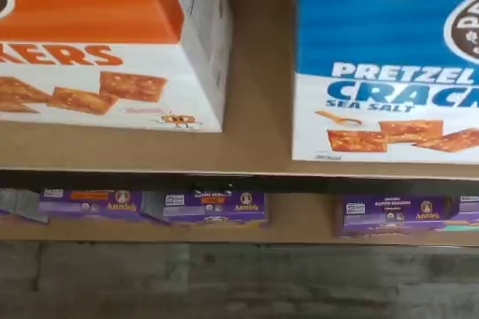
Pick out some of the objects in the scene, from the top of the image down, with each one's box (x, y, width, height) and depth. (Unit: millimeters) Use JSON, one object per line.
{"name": "purple snack box", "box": [39, 189, 125, 32], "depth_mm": 779}
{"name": "purple snack box", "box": [164, 191, 104, 36], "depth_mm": 783}
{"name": "purple snack box", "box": [340, 195, 110, 42], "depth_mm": 777}

